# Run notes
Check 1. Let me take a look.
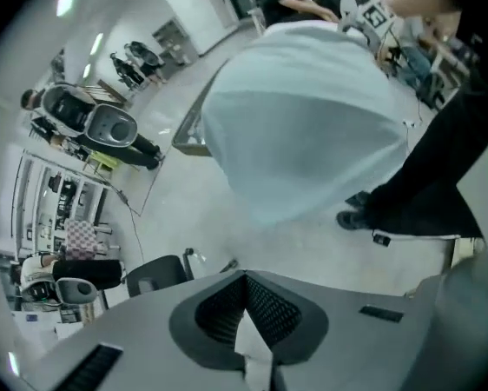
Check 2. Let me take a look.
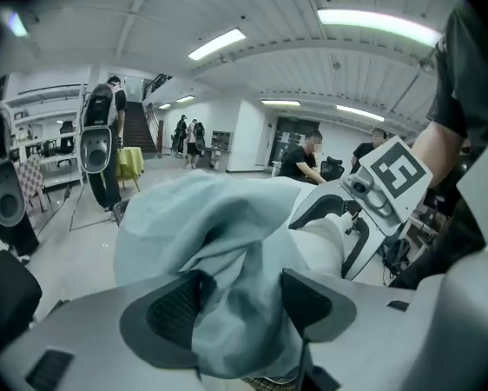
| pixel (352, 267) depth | 117 mm. |
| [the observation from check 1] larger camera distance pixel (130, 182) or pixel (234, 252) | Pixel (130, 182). |
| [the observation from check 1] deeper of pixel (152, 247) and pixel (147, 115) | Pixel (147, 115). |
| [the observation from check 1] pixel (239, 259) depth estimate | 876 mm. |
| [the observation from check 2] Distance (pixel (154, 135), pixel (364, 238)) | 6876 mm. |
